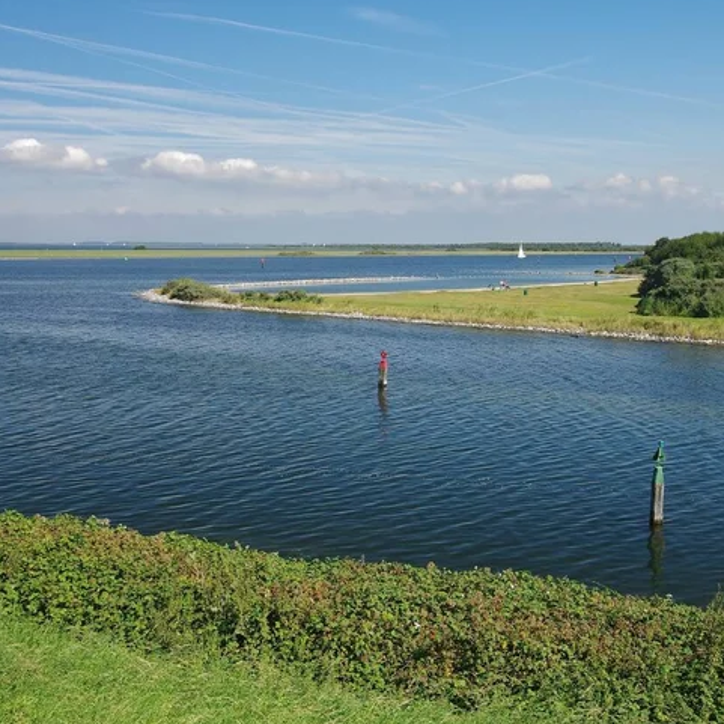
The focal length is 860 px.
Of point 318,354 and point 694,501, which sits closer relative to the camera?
point 694,501

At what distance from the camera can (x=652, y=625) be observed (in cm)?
1473

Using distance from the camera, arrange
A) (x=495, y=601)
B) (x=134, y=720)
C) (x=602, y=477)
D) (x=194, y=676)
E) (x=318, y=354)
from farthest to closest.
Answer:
(x=318, y=354)
(x=602, y=477)
(x=495, y=601)
(x=194, y=676)
(x=134, y=720)

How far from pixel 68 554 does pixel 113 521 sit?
35.0ft

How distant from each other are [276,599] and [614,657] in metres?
5.70

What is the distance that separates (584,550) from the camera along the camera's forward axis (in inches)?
990

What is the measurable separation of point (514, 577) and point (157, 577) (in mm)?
6843

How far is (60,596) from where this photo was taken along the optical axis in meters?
15.4

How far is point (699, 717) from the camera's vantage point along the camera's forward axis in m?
12.6

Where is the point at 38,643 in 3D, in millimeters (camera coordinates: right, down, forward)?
(-5026, 4376, 13558)

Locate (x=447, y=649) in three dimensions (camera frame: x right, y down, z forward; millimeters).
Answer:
(1377, 4613, 13872)

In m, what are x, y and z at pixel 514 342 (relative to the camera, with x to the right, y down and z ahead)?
(12.83, -1.63, 72.71)

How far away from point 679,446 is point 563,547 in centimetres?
1493

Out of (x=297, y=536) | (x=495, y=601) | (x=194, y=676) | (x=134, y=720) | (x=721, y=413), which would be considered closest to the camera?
(x=134, y=720)

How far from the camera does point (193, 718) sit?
1062cm

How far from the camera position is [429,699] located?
516 inches

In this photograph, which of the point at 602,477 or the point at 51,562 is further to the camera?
the point at 602,477

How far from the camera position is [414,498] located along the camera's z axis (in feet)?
96.5

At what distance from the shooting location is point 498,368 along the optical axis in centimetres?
5869

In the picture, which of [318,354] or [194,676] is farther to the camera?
[318,354]

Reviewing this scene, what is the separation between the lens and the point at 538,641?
45.3ft

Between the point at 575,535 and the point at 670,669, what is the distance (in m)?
13.0

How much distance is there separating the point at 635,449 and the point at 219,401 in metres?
21.7
